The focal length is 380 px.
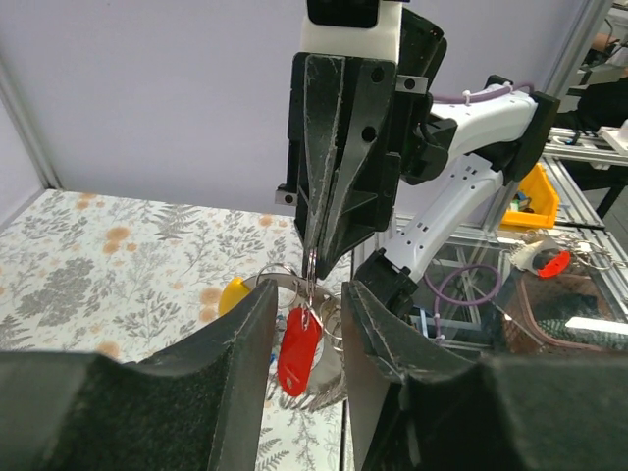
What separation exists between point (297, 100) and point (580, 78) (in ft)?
2.717

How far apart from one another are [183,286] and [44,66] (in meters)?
0.514

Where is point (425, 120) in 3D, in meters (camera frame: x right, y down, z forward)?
(0.092, -0.102, 0.322)

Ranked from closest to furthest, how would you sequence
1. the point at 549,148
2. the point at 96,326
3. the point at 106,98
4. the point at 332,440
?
the point at 332,440 → the point at 96,326 → the point at 106,98 → the point at 549,148

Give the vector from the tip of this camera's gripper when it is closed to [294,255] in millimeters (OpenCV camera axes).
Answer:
(-39, 11, 609)

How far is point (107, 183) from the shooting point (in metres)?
0.900

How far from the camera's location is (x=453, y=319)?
669 mm

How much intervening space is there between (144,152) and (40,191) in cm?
27.1

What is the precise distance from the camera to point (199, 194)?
898 mm

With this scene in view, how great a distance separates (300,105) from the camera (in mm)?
223

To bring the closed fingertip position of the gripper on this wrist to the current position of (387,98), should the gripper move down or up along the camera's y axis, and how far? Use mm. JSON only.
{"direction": "up", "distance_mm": 94}

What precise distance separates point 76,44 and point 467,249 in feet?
2.842

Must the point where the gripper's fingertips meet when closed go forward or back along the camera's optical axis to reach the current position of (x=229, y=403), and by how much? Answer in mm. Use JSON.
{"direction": "back", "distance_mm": 77}

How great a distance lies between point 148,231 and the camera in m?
0.785

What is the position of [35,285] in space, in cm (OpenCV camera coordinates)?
(-49.3, 7.8, 66.3)

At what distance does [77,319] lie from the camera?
2.024 ft

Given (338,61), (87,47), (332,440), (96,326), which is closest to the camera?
(338,61)

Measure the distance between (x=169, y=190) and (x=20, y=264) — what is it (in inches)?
12.86

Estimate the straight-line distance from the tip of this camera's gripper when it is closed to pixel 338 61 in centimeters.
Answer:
12.7

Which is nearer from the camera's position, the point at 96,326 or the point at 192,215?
the point at 96,326

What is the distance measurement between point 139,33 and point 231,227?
392 mm

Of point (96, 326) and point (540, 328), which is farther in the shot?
point (540, 328)

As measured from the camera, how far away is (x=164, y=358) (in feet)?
0.239

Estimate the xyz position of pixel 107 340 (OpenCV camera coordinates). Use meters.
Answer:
(-0.327, 0.157, 0.592)

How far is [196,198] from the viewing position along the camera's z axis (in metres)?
0.905

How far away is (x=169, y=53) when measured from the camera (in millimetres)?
695

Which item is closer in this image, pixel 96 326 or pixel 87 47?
pixel 96 326
